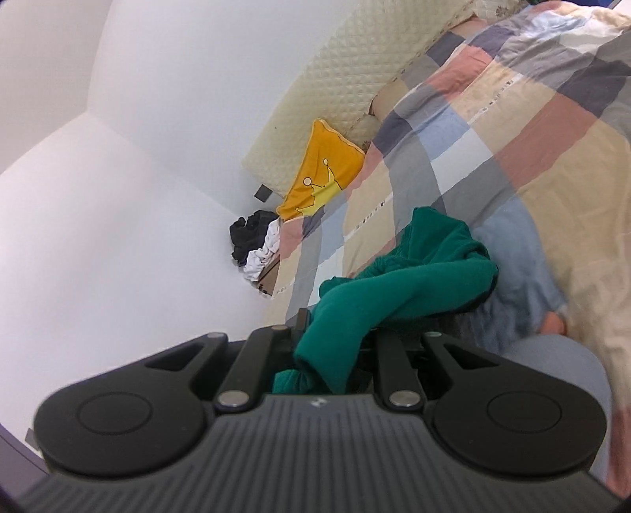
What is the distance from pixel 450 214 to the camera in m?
0.590

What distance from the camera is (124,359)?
1.218m

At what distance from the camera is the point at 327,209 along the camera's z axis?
1.332 meters

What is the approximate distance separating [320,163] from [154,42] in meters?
1.299

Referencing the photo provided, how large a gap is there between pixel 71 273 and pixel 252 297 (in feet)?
3.915

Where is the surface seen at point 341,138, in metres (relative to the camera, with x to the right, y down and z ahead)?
(0.097, -0.522, 1.362)

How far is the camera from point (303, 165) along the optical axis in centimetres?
149.7

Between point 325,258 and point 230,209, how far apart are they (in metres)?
1.291

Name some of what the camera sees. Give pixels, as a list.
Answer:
- green garment (398,275)

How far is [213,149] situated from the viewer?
5.804 ft

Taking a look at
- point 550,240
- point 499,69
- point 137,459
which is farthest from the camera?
point 499,69

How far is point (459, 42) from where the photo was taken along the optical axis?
855mm

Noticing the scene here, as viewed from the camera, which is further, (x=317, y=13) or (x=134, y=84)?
(x=134, y=84)

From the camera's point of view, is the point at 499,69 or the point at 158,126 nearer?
the point at 499,69

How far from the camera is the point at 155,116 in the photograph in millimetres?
1609

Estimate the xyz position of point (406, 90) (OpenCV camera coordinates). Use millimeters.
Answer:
(349, -637, 1053)

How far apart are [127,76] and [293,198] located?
1.423 metres

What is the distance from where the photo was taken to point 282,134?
5.022 feet
